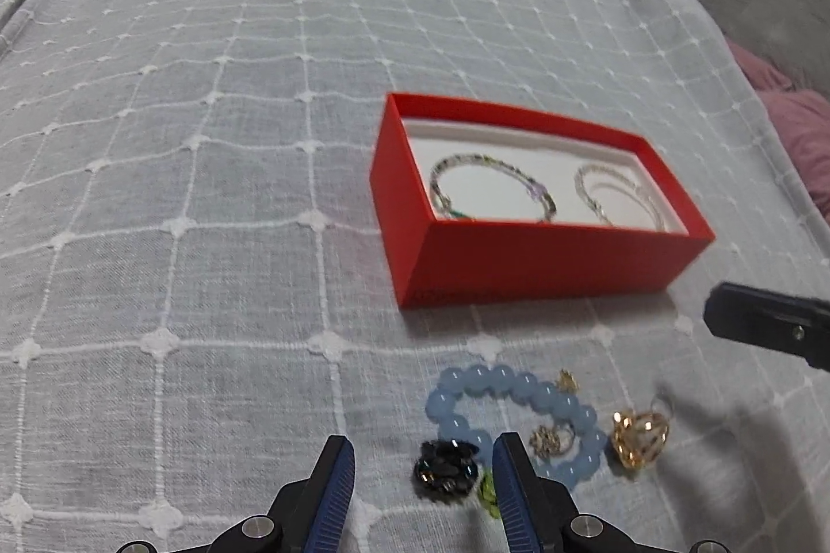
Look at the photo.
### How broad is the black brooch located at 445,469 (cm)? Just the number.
2.4

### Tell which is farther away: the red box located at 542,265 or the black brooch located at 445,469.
red box

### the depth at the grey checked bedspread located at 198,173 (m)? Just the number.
0.204

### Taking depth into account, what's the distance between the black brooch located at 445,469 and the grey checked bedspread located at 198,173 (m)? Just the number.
0.205

